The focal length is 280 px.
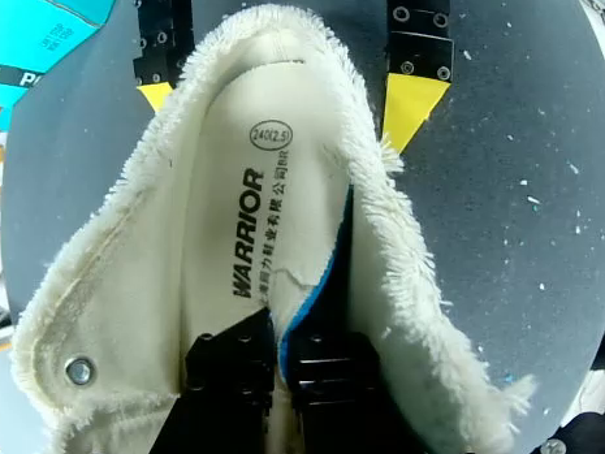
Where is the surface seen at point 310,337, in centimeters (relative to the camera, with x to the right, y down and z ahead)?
(0.3, 3.5, 8.2)

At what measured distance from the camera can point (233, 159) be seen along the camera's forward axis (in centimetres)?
9.6

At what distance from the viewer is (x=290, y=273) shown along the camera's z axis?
95 mm

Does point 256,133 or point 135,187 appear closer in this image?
point 135,187

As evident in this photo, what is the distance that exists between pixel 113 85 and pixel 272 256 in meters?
0.175

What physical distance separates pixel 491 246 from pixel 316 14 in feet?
0.466

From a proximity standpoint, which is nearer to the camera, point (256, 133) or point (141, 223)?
point (141, 223)

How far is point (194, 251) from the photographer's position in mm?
95

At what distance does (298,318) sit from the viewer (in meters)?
0.091

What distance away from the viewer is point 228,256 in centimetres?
9.8

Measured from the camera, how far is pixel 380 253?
0.245 ft

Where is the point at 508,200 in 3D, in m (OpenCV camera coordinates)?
(0.096, -0.010, 0.101)

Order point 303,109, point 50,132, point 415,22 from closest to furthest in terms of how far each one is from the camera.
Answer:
point 415,22 < point 303,109 < point 50,132

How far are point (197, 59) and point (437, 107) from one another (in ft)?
0.331

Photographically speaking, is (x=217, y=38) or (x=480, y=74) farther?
(x=480, y=74)

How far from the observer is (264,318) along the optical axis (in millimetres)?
93

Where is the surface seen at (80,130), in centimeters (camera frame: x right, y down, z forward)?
(-17.7, -7.6, 15.6)

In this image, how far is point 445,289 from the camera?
0.363 ft

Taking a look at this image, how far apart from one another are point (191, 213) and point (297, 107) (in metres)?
0.054

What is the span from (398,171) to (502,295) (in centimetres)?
8.1

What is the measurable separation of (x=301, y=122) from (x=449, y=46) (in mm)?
58

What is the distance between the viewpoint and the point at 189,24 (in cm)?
8.6

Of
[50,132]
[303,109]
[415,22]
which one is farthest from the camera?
[50,132]
